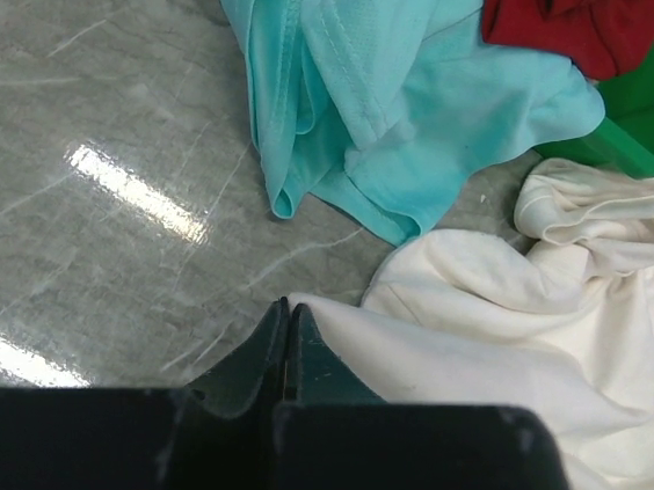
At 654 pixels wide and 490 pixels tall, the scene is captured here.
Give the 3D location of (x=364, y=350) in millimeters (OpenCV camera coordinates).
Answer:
(17, 48, 208)

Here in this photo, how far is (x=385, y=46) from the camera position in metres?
0.170

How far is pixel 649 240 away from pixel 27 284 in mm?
324

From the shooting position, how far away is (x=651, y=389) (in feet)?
0.980

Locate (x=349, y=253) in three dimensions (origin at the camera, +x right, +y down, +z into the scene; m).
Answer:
(0.012, 0.005, 0.251)

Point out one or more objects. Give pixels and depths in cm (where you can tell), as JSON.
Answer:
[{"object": "cream-white shirt", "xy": [545, 361], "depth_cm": 24.9}, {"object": "teal shirt", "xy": [406, 107]}]

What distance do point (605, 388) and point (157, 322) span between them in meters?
0.279

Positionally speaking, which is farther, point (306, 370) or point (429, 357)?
point (429, 357)

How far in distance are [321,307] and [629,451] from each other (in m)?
0.279

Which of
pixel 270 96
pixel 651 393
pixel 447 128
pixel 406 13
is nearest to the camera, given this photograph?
pixel 406 13

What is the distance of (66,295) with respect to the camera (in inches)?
7.85

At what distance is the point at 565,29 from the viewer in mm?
204

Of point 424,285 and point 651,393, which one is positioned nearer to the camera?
point 424,285

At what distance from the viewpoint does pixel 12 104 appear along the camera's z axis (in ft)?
0.637

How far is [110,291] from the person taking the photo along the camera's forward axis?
0.206m

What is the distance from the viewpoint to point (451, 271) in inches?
10.05

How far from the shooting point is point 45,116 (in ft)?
0.653

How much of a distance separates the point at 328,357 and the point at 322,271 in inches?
5.85
